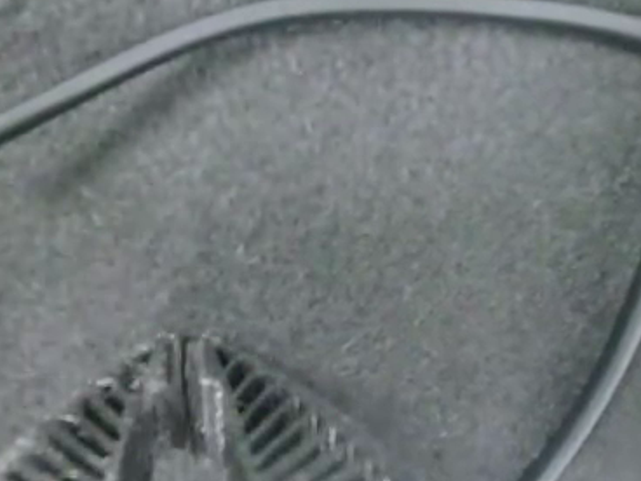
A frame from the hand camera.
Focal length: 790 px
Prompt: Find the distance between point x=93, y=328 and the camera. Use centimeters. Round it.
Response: 12 centimeters

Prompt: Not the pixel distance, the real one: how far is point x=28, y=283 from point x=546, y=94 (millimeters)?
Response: 84 millimeters

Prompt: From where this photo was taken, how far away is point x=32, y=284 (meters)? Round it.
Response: 0.12 meters

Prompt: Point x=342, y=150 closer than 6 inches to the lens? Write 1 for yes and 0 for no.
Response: 1

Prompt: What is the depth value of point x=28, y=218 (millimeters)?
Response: 119 millimeters

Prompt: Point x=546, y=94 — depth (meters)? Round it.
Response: 0.12 meters

